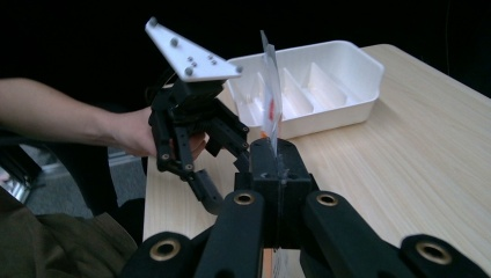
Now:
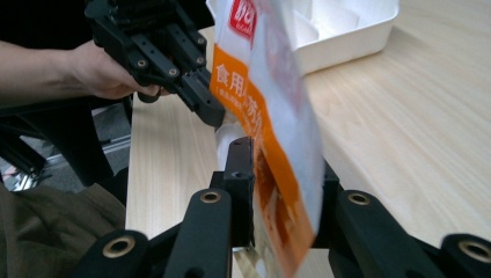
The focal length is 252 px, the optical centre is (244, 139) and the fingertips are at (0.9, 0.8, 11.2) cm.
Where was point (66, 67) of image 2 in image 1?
[108, 129]
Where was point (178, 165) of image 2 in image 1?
[188, 209]
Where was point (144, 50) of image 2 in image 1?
[179, 141]
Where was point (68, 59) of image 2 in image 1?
[111, 123]
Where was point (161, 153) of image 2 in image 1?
[174, 197]
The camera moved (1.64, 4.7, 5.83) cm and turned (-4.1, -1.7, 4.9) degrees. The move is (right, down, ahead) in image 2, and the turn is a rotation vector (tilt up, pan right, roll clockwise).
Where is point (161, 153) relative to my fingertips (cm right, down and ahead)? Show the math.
Match in image 1: (174, 197)
Lens distortion: small
Corrected for the turn = (174, 197) rotated by (4.1, 1.7, -4.9) degrees = (187, 183)
Shift in y = 183 - 153 = 30 px
Pixels from centre = 183 - 139 = 44 px
Depth = (focal length · move down - pixels from centre · move ahead) / shift = (252 · 4.7 - 44 · 5.83) / 30 = (1184.4 - 256.52) / 30 = 927.88 / 30 = 30.9 cm
Right of the camera = (x - centre x) · depth / focal length = (161 - 244) · 30.9 / 252 = -10.2 cm
Down from the camera = (y - centre y) · depth / focal length = (153 - 139) · 30.9 / 252 = 1.7 cm
From the fingertips = (right, down, depth) - fingertips = (-10.2, 1.7, 30.9) - (0.9, 0.8, 11.2) = (-11.1, 0.9, 19.7) cm
Would the fingertips close on that exact spot? no
